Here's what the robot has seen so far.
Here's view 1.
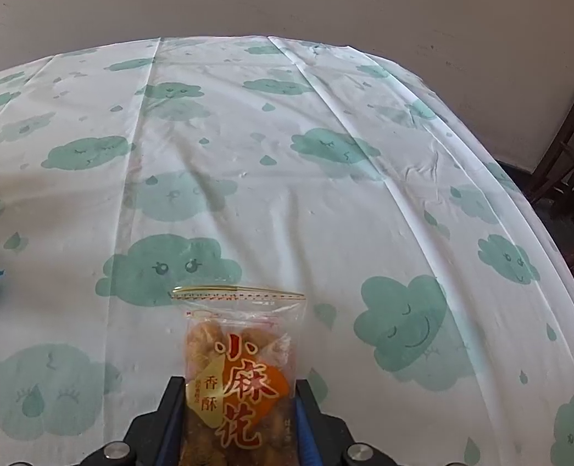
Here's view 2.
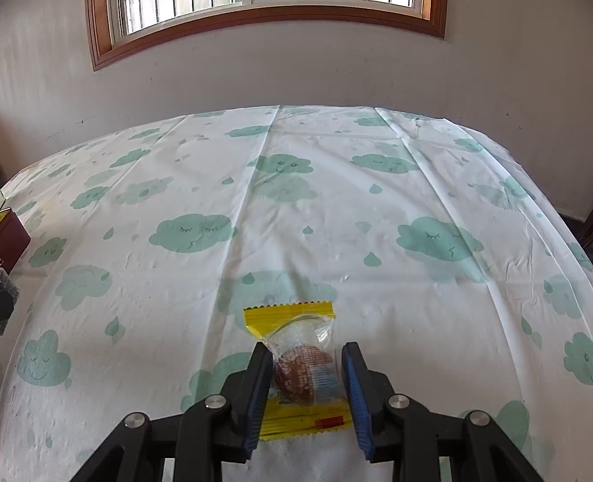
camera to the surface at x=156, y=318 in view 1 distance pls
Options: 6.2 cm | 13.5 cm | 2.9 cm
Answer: 13.5 cm
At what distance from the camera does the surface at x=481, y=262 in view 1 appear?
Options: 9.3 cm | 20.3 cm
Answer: 20.3 cm
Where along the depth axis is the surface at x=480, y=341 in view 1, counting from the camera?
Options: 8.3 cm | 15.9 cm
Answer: 15.9 cm
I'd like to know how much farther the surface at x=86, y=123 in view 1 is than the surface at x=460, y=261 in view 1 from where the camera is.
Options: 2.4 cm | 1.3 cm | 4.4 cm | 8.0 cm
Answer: 4.4 cm
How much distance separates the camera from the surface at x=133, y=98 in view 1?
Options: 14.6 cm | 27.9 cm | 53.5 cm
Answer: 27.9 cm
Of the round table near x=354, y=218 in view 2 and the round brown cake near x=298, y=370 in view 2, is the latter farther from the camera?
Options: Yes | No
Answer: No
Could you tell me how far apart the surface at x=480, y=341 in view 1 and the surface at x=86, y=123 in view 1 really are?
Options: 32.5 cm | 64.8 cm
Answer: 32.5 cm
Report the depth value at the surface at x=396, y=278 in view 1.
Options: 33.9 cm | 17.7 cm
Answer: 17.7 cm
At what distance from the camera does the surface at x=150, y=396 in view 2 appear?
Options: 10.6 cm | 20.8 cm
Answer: 10.6 cm
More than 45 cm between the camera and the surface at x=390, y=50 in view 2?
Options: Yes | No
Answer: Yes
